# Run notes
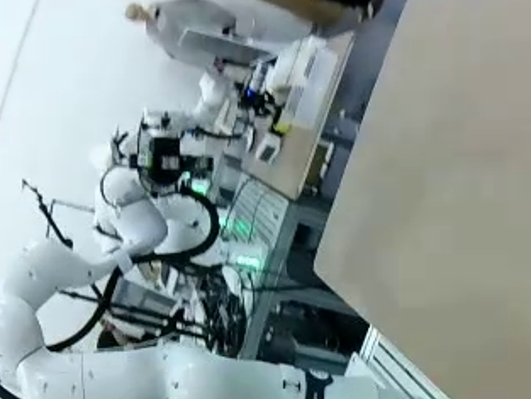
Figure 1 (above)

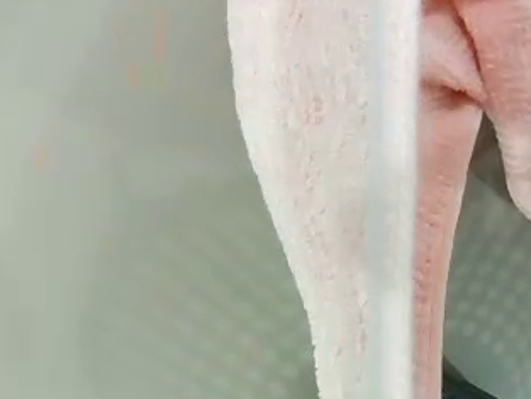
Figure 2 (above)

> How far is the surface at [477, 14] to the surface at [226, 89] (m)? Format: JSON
{"value_m": 0.21}
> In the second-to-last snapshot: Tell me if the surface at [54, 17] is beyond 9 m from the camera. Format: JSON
{"value": false}
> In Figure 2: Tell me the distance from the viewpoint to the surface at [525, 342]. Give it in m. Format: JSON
{"value_m": 0.55}
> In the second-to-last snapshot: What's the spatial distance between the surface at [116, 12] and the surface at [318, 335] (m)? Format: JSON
{"value_m": 2.94}
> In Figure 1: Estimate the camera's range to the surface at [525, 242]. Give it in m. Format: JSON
{"value_m": 0.63}
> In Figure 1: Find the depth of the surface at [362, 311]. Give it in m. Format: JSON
{"value_m": 0.96}
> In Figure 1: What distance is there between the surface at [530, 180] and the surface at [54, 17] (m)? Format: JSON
{"value_m": 4.27}
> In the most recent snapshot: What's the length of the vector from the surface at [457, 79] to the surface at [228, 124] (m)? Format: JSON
{"value_m": 0.18}
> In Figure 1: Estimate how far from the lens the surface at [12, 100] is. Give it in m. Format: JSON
{"value_m": 4.32}
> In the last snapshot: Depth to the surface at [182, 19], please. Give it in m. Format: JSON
{"value_m": 0.48}
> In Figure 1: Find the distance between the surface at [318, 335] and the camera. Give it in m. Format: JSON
{"value_m": 2.63}
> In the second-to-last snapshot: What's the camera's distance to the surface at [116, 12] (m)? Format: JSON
{"value_m": 4.34}
